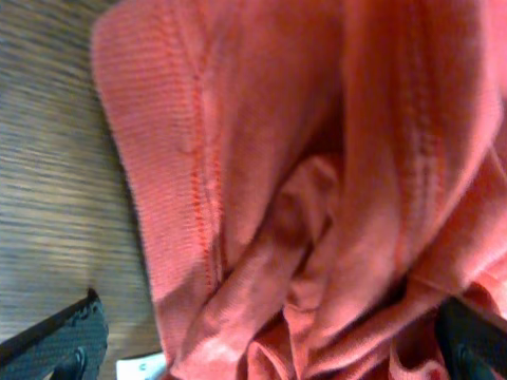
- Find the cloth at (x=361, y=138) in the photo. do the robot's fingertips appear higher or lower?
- Lower.
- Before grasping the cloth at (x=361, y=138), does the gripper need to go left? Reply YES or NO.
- NO.
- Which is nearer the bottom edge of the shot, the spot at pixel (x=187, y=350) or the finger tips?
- The spot at pixel (x=187, y=350).
